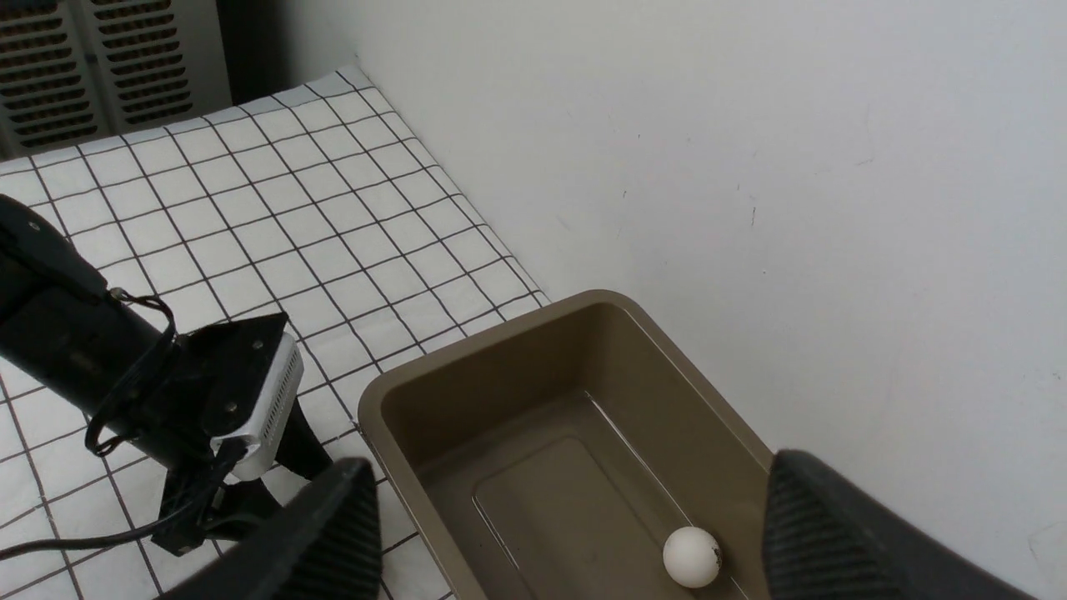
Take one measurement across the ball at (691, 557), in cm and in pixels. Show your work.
Actual span ≈ 4.0 cm
Endpoints: (663, 557), (721, 557)
Span in the image = 721 − 663 = 58 px
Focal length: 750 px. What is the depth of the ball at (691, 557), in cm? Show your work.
Distance = focal length × actual span / span in the image = 750 × 4.0 / 58 = 51.7 cm
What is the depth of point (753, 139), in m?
0.444
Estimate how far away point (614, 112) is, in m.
0.537
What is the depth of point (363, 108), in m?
0.835
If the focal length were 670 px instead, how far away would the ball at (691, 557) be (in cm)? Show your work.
Distance = focal length × actual span / span in the image = 670 × 4.0 / 58 = 46.2 cm
